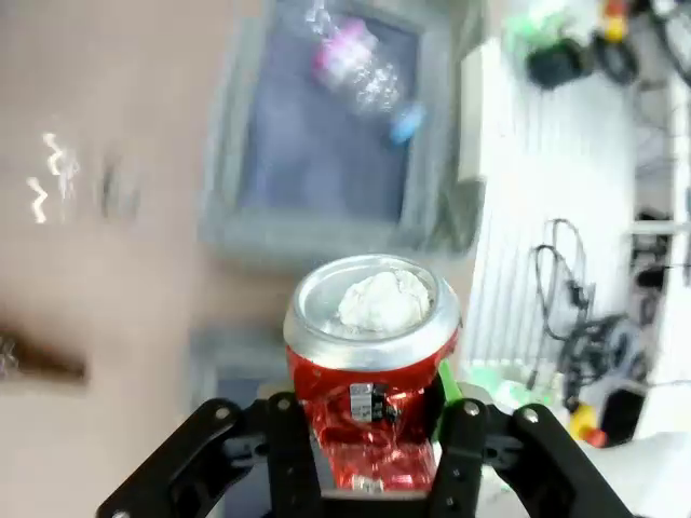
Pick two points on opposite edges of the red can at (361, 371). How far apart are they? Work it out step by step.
Actual size ≈ 4.7 cm
Endpoints: (287, 358), (434, 384)
Apparent size = √((434 − 287)² + (384 − 358)²) = 149 px
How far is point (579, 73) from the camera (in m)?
0.519
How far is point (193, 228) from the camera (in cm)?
33.4
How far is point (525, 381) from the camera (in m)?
0.587
